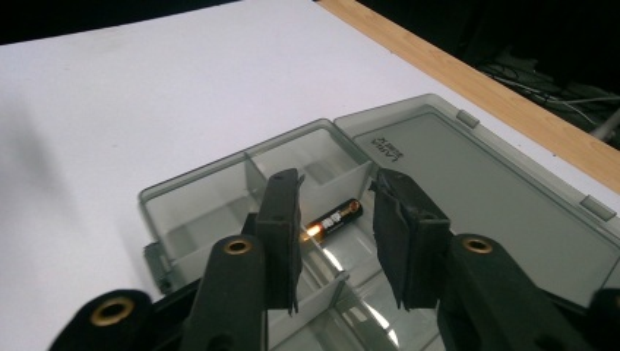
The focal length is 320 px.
Need depth of pixel (538, 281) from the camera. Use inches. Answer: 7.8
Need depth of pixel (221, 123) from the camera. Use inches. Answer: 10.8
Need depth of pixel (79, 265) from the camera. Use inches. Answer: 7.3
Need depth of pixel (584, 78) from the camera. Use inches. Answer: 63.1
Need depth of pixel (521, 117) from the camera. Use inches. Answer: 13.7
Need depth of pixel (63, 106) from the camera. Use inches. Answer: 10.7
In this picture, how far from the camera is pixel (521, 63) (inches)? Answer: 69.4
